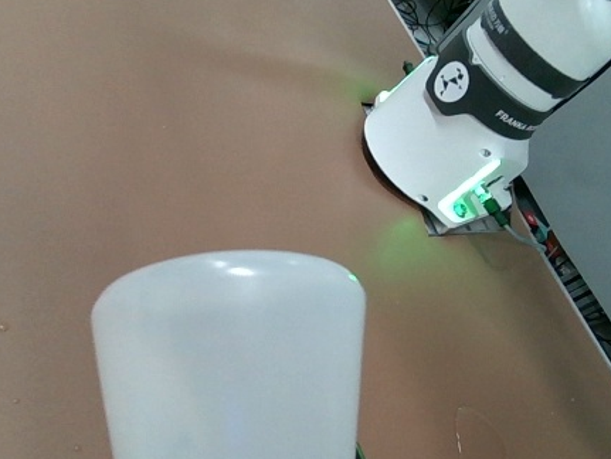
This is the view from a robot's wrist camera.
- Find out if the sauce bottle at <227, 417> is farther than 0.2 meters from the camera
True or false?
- False
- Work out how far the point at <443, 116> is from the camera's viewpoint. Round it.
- I'd estimate 0.54 meters.
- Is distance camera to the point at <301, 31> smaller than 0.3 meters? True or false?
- False
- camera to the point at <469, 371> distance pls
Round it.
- Its depth is about 0.49 meters.
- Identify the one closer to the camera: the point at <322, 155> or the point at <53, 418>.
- The point at <53, 418>, it seems.
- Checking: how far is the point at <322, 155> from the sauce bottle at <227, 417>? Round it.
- It comes to 0.46 meters.
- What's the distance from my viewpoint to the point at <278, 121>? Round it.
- Roughly 0.55 meters from the viewpoint.
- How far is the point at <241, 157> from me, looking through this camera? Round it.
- Depth: 0.48 meters.
